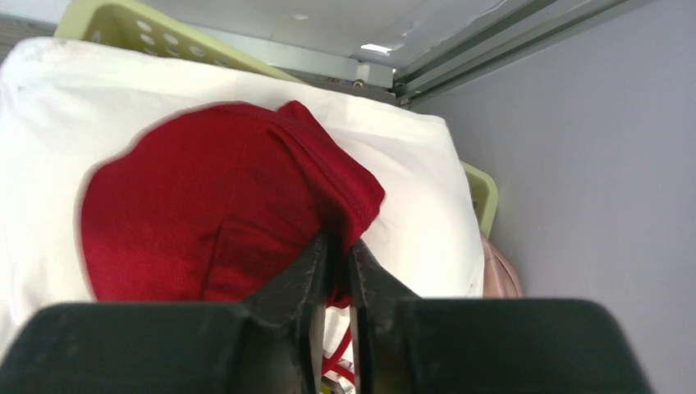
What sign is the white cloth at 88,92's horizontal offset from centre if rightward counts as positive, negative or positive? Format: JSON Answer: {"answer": "negative"}
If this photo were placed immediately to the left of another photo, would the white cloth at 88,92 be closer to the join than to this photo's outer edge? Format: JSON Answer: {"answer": "no"}
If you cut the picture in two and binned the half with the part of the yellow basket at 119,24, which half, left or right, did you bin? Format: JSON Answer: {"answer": "left"}
